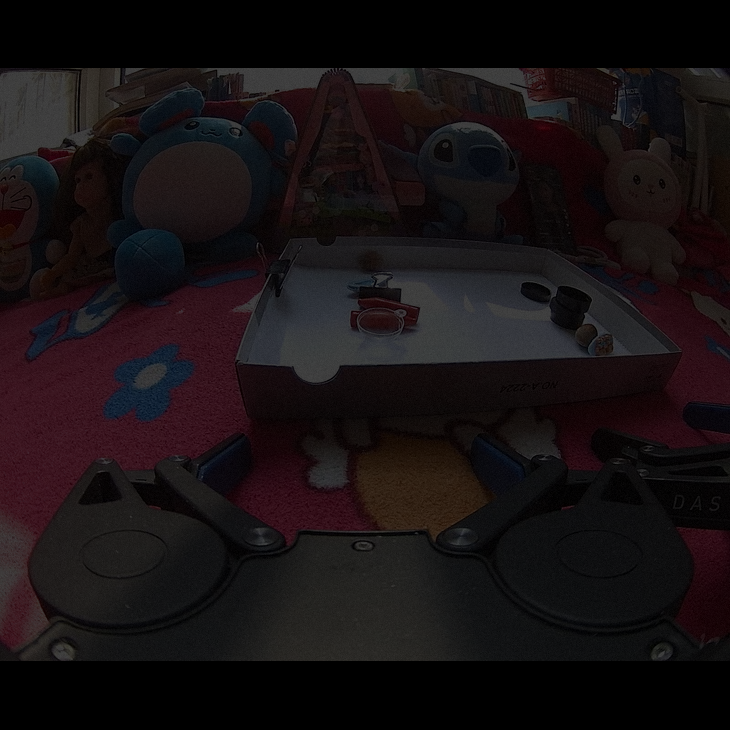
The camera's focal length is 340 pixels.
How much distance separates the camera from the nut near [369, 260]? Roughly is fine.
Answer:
About 13 in
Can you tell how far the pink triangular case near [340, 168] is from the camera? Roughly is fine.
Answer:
About 15 in
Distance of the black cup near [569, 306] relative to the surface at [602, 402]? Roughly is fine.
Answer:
About 4 in
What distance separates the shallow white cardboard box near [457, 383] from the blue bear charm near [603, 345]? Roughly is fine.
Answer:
About 6 in
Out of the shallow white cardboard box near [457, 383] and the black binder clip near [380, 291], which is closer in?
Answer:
The shallow white cardboard box
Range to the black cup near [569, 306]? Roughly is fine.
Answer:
About 10 in
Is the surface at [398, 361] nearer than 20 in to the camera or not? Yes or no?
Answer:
Yes
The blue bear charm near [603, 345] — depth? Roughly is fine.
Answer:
About 8 in
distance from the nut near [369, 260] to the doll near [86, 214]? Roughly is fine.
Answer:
About 16 in
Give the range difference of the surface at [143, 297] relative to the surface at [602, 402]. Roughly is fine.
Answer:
About 4 in
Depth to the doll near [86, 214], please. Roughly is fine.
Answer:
About 13 in
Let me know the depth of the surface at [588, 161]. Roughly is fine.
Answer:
About 18 in
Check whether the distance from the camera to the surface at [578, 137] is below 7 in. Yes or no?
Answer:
No
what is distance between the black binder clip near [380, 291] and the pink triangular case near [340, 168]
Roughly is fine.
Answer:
About 9 in
